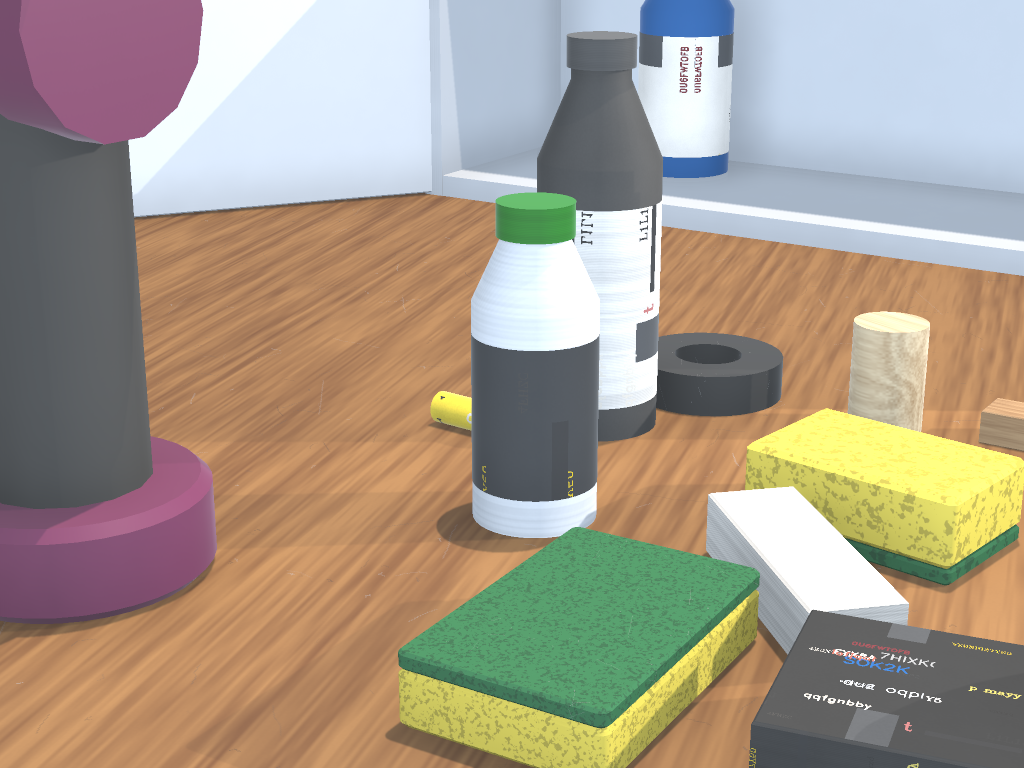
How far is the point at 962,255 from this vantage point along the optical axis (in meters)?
1.018

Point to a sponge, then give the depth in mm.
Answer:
(896, 491), 594 mm

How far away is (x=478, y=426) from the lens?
63.0cm

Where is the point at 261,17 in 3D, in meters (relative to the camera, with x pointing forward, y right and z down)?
(1.137, -0.172, -0.252)

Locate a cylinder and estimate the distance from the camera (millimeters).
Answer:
[889, 368], 722 millimeters

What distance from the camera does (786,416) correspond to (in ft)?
2.497

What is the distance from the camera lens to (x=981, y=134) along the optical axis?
116.0 centimetres

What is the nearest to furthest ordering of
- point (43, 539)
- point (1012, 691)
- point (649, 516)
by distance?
point (1012, 691), point (43, 539), point (649, 516)

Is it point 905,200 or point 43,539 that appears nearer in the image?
point 43,539

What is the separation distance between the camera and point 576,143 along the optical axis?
0.695 metres

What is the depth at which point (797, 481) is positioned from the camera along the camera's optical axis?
2.040 feet

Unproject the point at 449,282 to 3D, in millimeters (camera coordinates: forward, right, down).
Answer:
(987, -37, -61)

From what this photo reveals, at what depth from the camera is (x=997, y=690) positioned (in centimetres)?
46.0

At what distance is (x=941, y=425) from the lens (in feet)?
2.459

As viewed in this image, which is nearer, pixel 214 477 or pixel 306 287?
pixel 214 477

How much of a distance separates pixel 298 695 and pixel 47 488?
121 millimetres

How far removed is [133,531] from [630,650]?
0.590 feet

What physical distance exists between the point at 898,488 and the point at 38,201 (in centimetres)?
31.3

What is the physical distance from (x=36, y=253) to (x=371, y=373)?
0.973 ft
